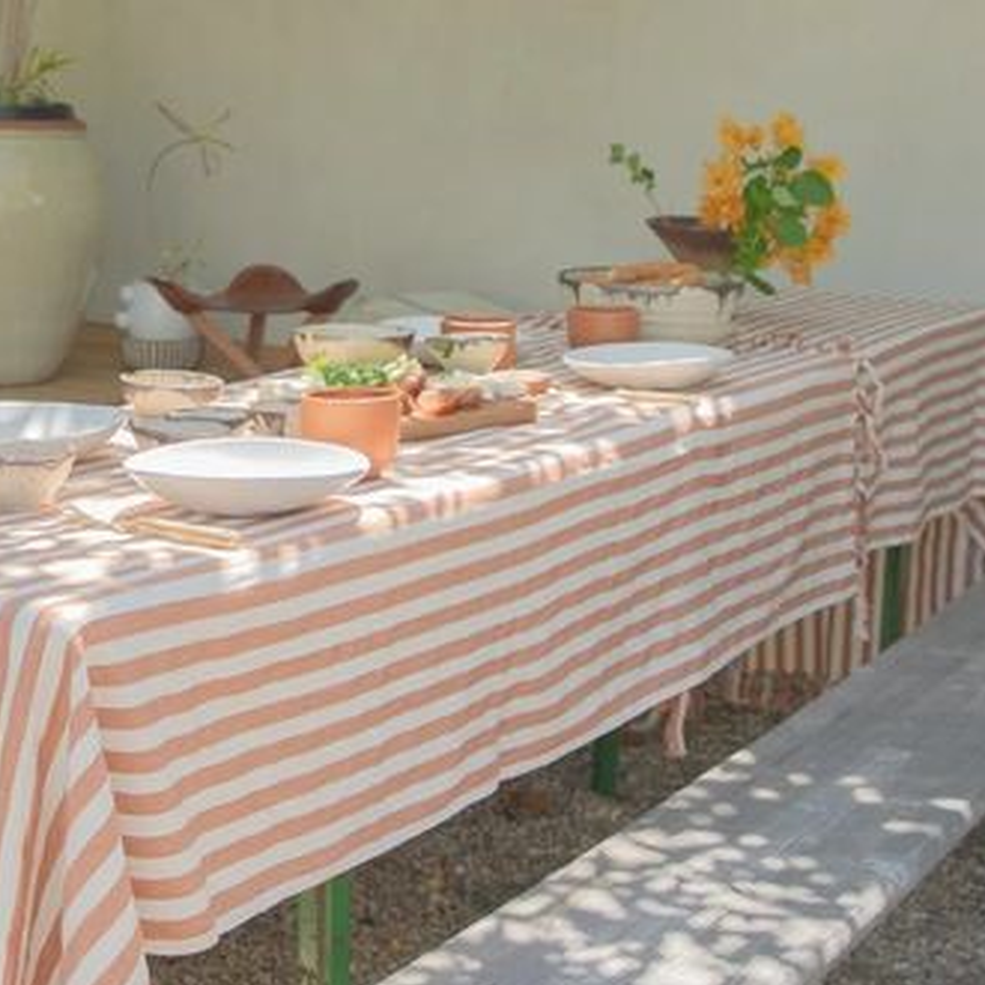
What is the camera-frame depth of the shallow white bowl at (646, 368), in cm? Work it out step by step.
Opposite edges: (560, 358), (733, 358)
Actual span parallel to the image plane ≈ 25.0 cm
Span in the image = 733 − 560 = 173 px
Focal length ≈ 2480 px
Depth = focal length × actual span / span in the image = 2480 × 25.0 / 173 = 358.4 cm
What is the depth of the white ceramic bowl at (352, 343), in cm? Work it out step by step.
Opposite edges: (293, 345), (412, 339)
Actual span parallel to the image plane ≈ 16.4 cm
Span in the image = √((412 − 293)² + (345 − 339)²) = 119 px
Depth = focal length × actual span / span in the image = 2480 × 16.4 / 119 = 341.8 cm
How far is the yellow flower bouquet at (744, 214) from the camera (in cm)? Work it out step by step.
Opposite edges: (611, 162), (842, 162)
Actual span parallel to the image plane ≈ 37.6 cm
Span in the image = 842 − 611 = 231 px
Depth = focal length × actual span / span in the image = 2480 × 37.6 / 231 = 403.7 cm
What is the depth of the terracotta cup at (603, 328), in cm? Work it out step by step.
Opposite edges: (565, 325), (641, 323)
Actual span parallel to the image plane ≈ 11.9 cm
Span in the image = √((641 − 565)² + (325 − 323)²) = 76 px
Depth = focal length × actual span / span in the image = 2480 × 11.9 / 76 = 388.3 cm
